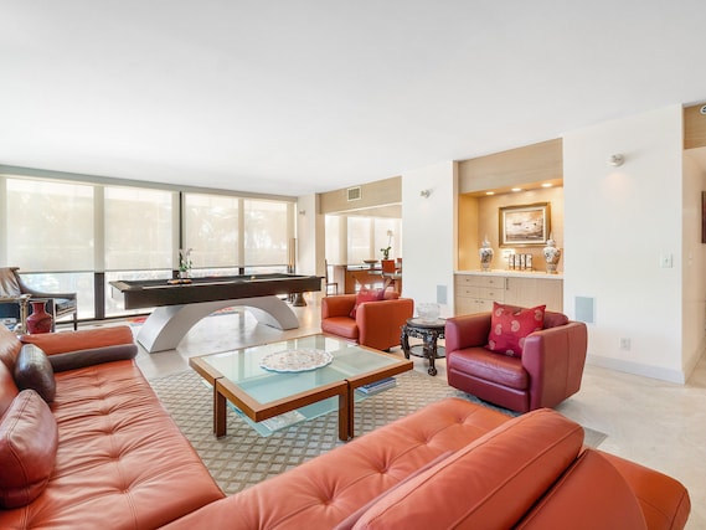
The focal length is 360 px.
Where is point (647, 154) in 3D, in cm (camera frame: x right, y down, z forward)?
(283, -106, 338)

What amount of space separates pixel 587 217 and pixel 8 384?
4761mm

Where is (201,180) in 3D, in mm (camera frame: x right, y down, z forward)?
(-2769, -1551, 6799)

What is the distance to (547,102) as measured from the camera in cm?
320

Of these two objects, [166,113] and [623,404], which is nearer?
[623,404]

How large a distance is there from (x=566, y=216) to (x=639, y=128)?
3.42 feet

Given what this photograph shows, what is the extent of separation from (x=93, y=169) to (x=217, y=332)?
10.8 ft

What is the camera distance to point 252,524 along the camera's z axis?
106cm

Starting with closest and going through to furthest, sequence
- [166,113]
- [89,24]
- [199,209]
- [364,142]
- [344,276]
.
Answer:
[89,24] < [166,113] < [364,142] < [199,209] < [344,276]

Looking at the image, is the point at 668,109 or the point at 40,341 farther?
the point at 668,109

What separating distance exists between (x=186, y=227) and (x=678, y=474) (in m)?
7.61

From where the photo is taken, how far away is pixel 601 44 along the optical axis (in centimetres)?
231

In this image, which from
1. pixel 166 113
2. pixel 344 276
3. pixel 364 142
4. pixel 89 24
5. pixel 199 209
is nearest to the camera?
pixel 89 24

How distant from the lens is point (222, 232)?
7.75 metres

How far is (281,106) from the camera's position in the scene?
3393 millimetres

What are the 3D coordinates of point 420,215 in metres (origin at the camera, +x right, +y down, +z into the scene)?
(1.09, -0.80, 5.80)

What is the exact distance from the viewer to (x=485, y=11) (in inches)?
80.1

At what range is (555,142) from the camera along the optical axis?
13.8 feet

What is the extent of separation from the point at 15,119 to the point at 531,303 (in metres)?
5.97

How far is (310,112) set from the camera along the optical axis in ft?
11.6

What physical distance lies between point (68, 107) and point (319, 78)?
240cm

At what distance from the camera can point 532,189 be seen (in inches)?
198
